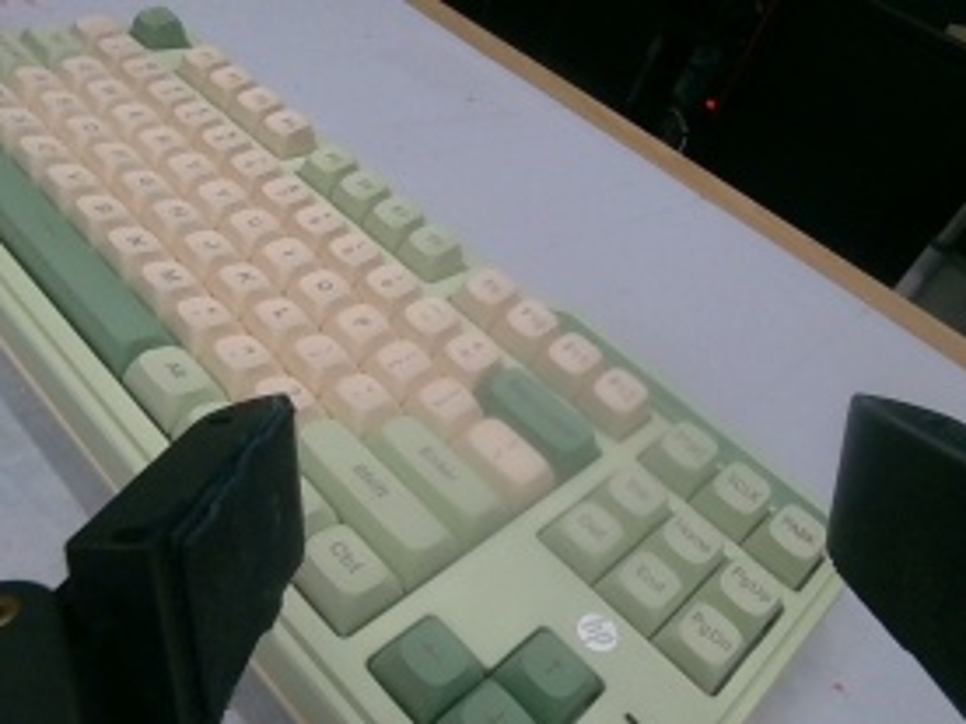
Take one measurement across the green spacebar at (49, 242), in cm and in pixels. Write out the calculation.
True span ≈ 1.7 cm
Edges: (24, 264), (69, 226)
Span in the image = √((69 - 24)² + (264 - 226)²) = 59 px
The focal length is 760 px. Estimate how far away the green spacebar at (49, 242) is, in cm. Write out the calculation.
Distance from the camera = focal length · true span / span in the image = 760 · 1.7 / 59 = 21.9 cm
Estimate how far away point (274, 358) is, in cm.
21.4
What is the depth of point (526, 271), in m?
0.343
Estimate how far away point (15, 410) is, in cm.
20.6
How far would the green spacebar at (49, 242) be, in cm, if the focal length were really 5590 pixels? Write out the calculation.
Distance from the camera = focal length · true span / span in the image = 5590 · 1.7 / 59 = 161.1 cm
